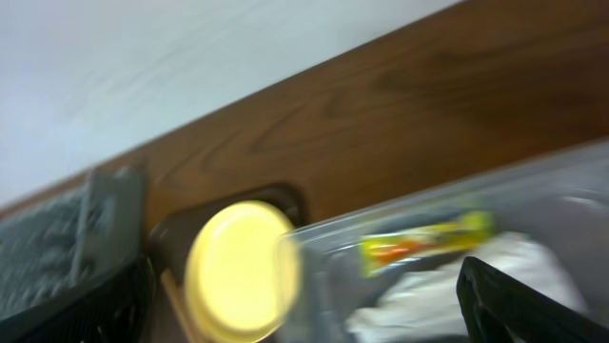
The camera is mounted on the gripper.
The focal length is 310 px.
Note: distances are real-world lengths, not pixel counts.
distance from the point at (x=107, y=104) to the point at (x=130, y=313) is roughly 0.55 m
distance from the point at (x=97, y=246) to the point at (x=399, y=298) is roughly 0.46 m
distance from the point at (x=571, y=298) to the point at (x=410, y=196) is roughly 0.16 m
The camera sees the point at (x=571, y=298) at a depth of 0.26 m.
